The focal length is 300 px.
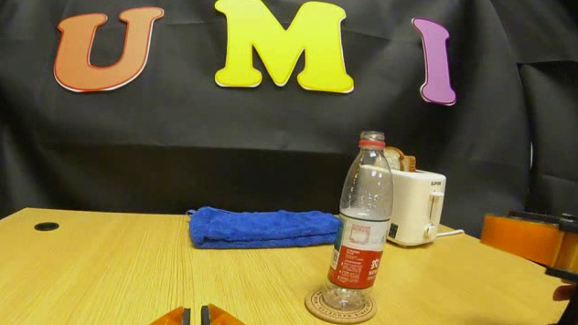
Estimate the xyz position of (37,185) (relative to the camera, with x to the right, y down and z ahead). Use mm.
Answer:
(-654, 55, 558)

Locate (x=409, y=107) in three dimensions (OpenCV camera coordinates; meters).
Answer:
(0.352, -0.179, 0.775)

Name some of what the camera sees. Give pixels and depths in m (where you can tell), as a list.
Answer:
- water bottle (364, 224)
- round coaster (340, 308): 0.287 m
- folded blue cloth (262, 228): 0.519 m
- white toaster (417, 206): 0.516 m
- wooden table (27, 296): 0.191 m

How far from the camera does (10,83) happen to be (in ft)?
1.652

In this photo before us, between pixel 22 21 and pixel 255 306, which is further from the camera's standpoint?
pixel 22 21

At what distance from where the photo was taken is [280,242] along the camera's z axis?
1.645ft

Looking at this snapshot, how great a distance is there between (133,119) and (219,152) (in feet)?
0.742

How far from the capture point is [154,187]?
628 mm

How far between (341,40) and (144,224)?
0.711 meters

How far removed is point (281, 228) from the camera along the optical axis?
525mm

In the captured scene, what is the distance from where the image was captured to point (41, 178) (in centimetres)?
55.9

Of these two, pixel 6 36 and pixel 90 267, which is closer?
pixel 90 267

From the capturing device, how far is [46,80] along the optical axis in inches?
21.61

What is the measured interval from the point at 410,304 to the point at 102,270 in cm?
41.2

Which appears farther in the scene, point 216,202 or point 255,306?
point 216,202

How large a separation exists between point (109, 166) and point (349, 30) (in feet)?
2.466

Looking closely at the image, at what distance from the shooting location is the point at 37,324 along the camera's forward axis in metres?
0.155

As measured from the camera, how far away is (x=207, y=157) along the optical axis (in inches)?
25.59
